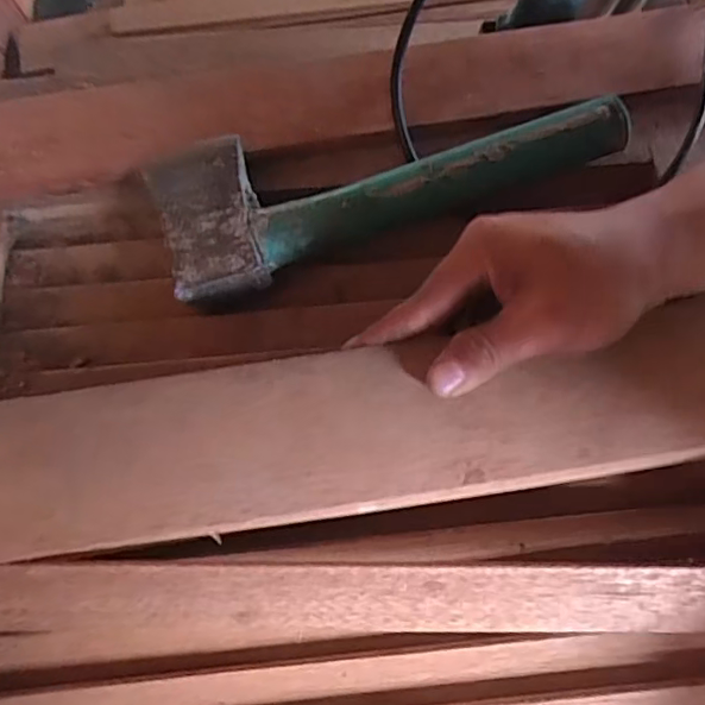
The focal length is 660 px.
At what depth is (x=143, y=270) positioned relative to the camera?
1.298ft

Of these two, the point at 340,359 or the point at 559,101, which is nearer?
the point at 340,359

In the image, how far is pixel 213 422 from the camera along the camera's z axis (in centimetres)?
30.5

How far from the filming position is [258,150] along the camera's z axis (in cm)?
38.9

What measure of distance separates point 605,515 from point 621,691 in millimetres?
78

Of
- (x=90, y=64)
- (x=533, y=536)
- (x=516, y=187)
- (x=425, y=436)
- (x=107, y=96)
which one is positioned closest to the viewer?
(x=425, y=436)

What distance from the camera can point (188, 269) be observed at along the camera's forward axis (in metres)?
0.351

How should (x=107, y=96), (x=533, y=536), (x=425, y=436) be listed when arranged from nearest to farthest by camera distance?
1. (x=425, y=436)
2. (x=533, y=536)
3. (x=107, y=96)

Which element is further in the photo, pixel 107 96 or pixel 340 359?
pixel 107 96

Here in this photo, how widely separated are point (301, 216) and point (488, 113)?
13.4cm

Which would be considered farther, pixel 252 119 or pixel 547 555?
pixel 252 119

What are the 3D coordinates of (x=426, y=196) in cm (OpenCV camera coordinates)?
(4.1, -8.5, 35.5)

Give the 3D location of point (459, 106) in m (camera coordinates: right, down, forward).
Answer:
(0.065, -0.148, 0.388)

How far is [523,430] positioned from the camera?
0.287 metres

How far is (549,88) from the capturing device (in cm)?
39.2

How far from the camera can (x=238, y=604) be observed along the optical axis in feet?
0.974

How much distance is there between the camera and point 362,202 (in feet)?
1.143

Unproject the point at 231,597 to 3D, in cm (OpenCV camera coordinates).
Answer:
(-5.1, 10.6, 29.6)

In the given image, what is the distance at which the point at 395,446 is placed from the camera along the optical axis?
0.292 m

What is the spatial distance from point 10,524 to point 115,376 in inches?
3.72

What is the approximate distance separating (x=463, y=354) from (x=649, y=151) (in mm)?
203

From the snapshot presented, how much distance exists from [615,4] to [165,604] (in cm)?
66.0

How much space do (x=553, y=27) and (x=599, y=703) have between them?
38.2 centimetres
